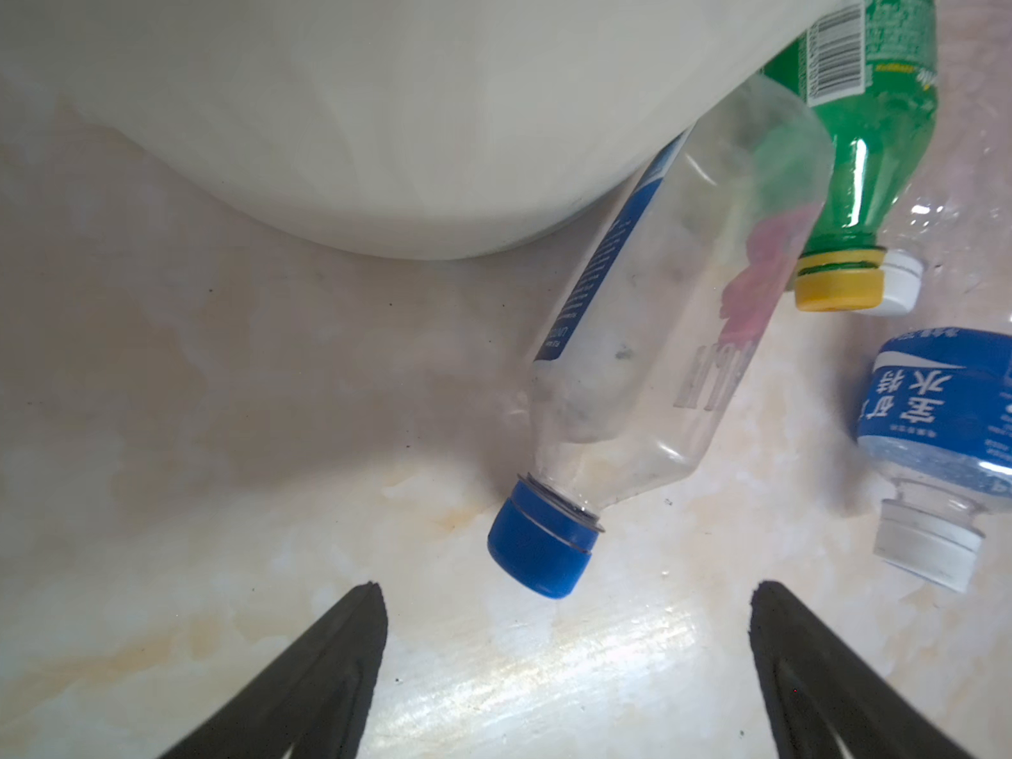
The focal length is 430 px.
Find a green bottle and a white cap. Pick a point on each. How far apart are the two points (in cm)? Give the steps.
Green bottle: pixel (858, 65), depth ≈ 14.2 cm
White cap: pixel (922, 542), depth ≈ 16.4 cm
Offset across the image ≈ 16.1 cm
Depth offset = 16.4 - 14.2 = 2.2 cm
Straight-line distance = sqrt(offset across the image^2 + depth offset^2) = sqrt(16.1^2 + 2.2^2) = 16.2 cm
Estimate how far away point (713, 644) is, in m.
0.181
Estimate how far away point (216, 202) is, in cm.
13.4
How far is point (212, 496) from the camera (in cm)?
13.1
